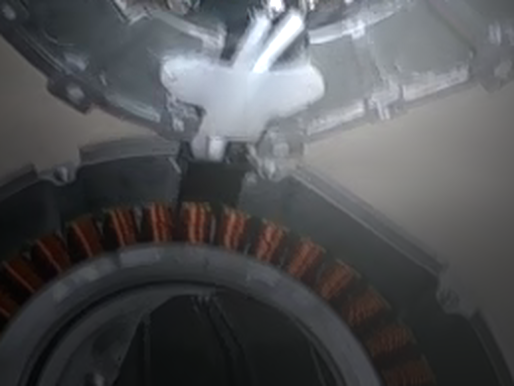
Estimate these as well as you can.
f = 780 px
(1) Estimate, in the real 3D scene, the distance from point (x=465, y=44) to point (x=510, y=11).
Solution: Around 7 millimetres.
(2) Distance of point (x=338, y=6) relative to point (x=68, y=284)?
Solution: Just about 58 millimetres.
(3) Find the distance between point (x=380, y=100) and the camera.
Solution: That's 128 millimetres.
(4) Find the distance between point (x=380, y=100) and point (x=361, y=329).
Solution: Just about 36 millimetres.
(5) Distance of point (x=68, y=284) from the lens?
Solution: It's roughly 120 millimetres from the lens.
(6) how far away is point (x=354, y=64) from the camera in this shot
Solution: I'd say 124 millimetres.
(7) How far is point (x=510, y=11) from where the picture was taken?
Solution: 120 millimetres or so.
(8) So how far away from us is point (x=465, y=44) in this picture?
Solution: Roughly 123 millimetres from the viewpoint.
